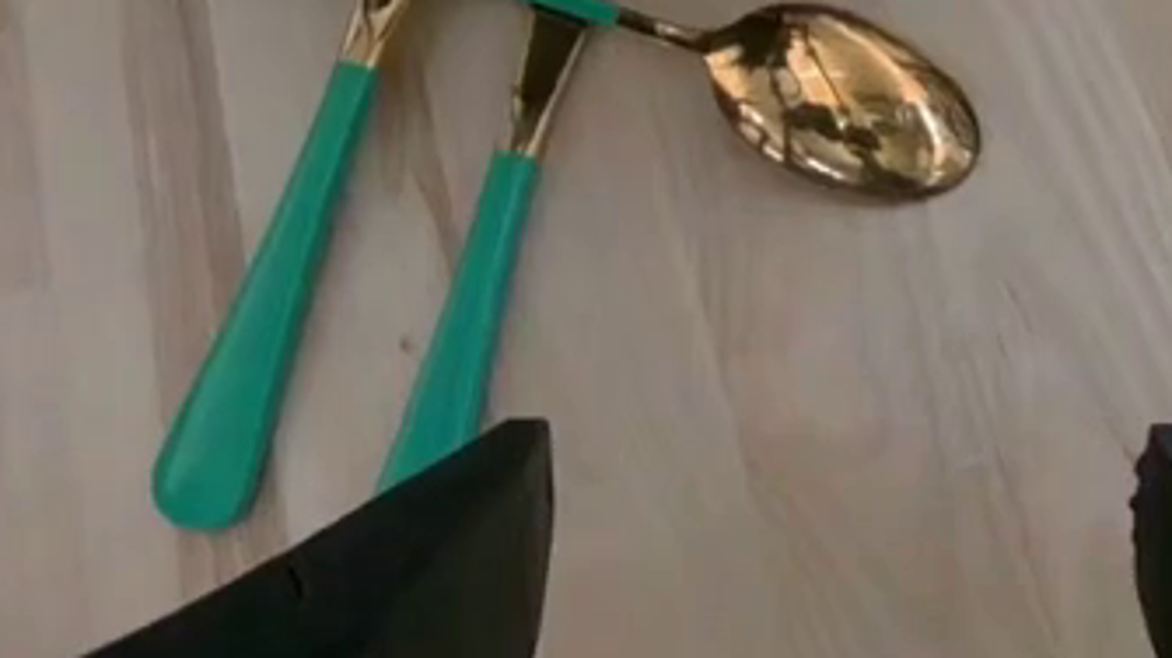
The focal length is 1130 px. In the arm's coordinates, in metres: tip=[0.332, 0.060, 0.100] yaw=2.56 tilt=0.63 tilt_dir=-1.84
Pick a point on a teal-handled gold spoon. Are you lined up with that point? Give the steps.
Teal-handled gold spoon: pixel (816, 89)
Going straight down, the gripper lands at: (923, 499)
Error right in the picture ≈ -0.017 m
Error up in the picture ≈ 0.079 m
Picture right, in the arm's axes = (cos(yaw), sin(yaw)) = (cos(2.56), sin(2.56)) = (-0.836, 0.549)
Picture up, in the arm's axes = (-sin(yaw), cos(yaw)) = (-0.549, -0.836)
Move = error right × picture right + error up × picture up = -0.017 × (-0.836, 0.549) + 0.079 × (-0.549, -0.836) = (-0.029, -0.075) m
Goal = tip + move = (0.332, 0.060) + (-0.029, -0.075) = (0.303, -0.015) m
Length of the move = √((-0.029)² + (-0.075)²) = 0.080 m
Lined up (within 0.02 m)? 0.080 ≥ 0.02, so no
